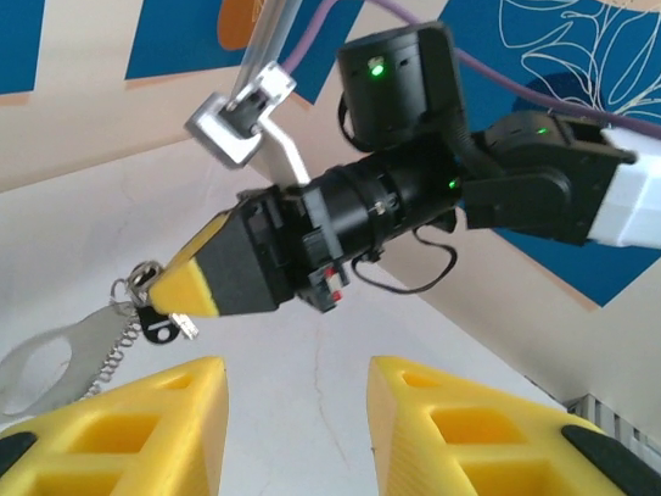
1. How far must I translate sideways so my jaws align with the grey metal bracket near x=235, y=131, in m? Answer in a sentence.
The side-to-side move that centers the gripper on the grey metal bracket near x=235, y=131 is 0.034 metres left.
2. How far should the end effector advance along its axis to be level with the grey metal bracket near x=235, y=131, in m? Answer in a sentence.
The approach depth from the fingertips to the grey metal bracket near x=235, y=131 is about 0.188 metres.
